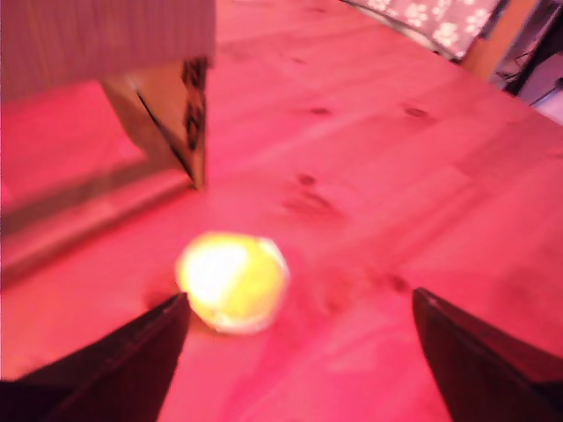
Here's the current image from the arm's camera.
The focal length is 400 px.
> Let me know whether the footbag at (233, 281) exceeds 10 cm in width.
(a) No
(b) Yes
(a) No
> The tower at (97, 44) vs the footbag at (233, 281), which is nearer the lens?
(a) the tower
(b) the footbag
(a) the tower
